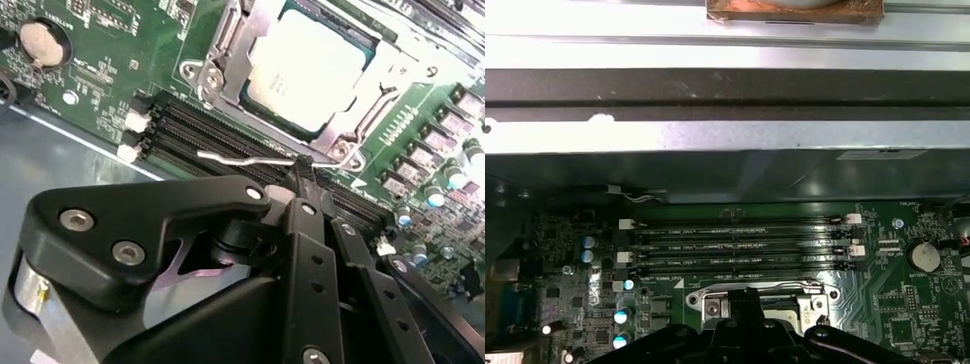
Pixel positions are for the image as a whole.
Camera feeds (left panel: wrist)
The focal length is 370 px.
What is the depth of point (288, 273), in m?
0.083
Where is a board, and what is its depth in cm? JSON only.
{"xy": [101, 44], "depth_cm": 17.2}
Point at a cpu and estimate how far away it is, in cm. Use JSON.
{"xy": [301, 66], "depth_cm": 15.7}
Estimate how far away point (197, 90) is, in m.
0.177
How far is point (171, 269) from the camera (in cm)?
9.5
